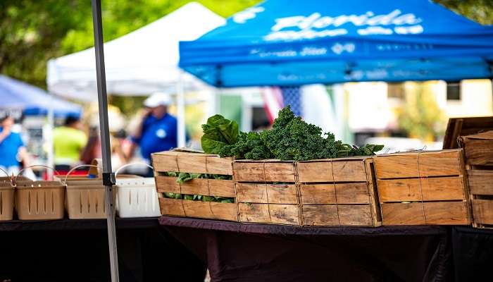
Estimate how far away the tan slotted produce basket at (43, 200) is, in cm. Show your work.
Endpoints: (15, 200), (64, 200)
True size ≈ 36.6 cm
Size in pixels = 64 - 15 = 49 px
Focal length ≈ 700 px
Depth = focal length × true size / size in pixels = 700 × 36.6 / 49 = 522.9 cm
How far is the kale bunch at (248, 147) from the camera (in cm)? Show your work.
Endpoints: (218, 153), (271, 152)
True size ≈ 35.6 cm
Size in pixels = √((271 - 218)² + (153 - 152)²) = 53 px
Depth = focal length × true size / size in pixels = 700 × 35.6 / 53 = 470.2 cm
